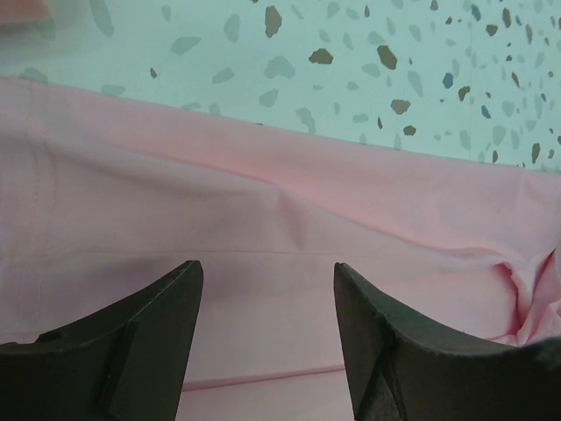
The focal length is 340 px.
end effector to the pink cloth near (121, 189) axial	0.04 meters
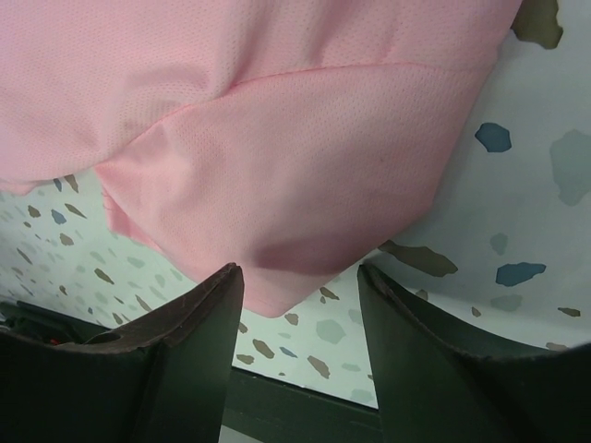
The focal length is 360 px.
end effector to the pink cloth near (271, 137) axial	0.02 meters
